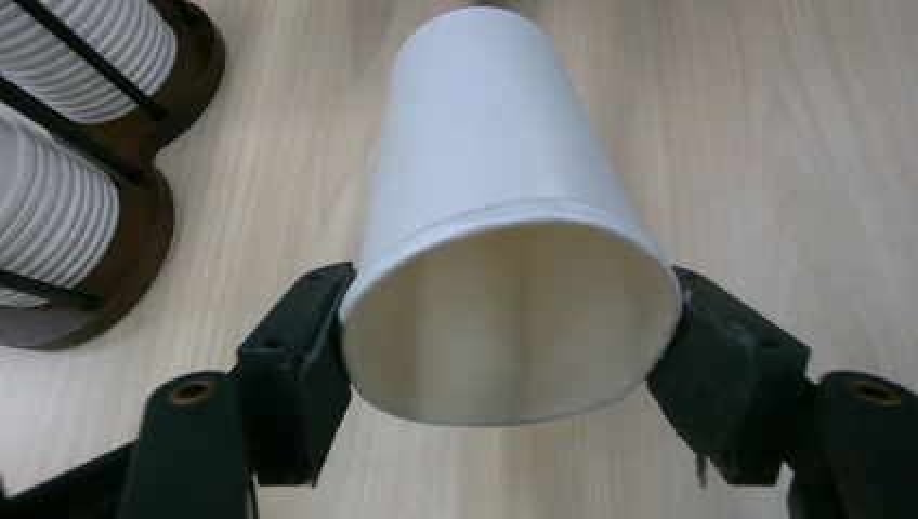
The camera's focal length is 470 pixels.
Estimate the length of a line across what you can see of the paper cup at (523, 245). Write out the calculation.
Real size: about 7.4 cm
Edges: (485, 424), (562, 69)
Size in the image = sqrt((562 - 485)^2 + (424 - 69)^2) = 363 px
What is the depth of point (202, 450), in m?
0.055
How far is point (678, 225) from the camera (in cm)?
18.6
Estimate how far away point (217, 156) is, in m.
0.239
